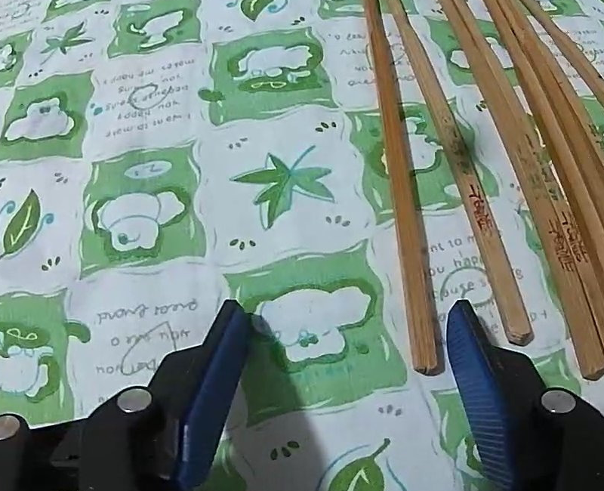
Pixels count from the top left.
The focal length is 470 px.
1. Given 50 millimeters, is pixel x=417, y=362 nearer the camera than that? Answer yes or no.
no
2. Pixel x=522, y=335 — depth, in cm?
It's roughly 11.7 centimeters from the lens.
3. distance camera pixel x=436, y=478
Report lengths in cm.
Roughly 10.5 centimeters from the viewpoint.
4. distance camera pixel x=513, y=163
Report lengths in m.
Roughly 0.143 meters from the viewpoint.
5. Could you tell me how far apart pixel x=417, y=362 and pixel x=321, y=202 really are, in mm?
About 56 millimeters.
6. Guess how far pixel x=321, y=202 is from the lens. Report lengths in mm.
It's roughly 141 millimeters from the lens.
